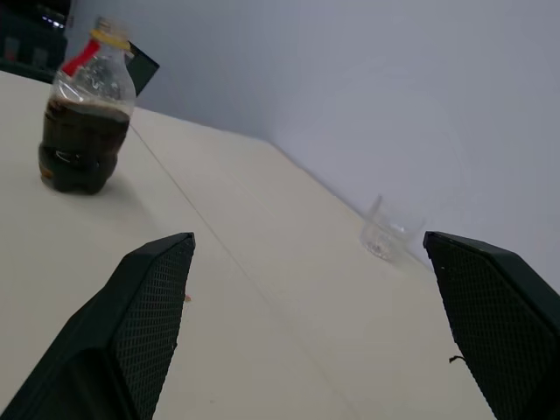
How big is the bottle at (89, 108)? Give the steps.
Real span ≈ 14.7 cm
Edges: (66, 190), (114, 23)
Apparent span = √((114 − 66)² + (190 − 23)²) = 174 px
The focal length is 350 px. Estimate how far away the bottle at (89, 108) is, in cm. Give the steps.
Distance from the camera = focal length × real span / apparent span = 350 × 14.7 / 174 = 29.6 cm
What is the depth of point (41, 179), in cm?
30.5
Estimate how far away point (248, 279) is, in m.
0.320
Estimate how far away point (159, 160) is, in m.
0.464
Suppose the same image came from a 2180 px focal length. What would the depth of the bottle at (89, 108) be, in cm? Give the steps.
Distance from the camera = focal length × real span / apparent span = 2180 × 14.7 / 174 = 184.2 cm
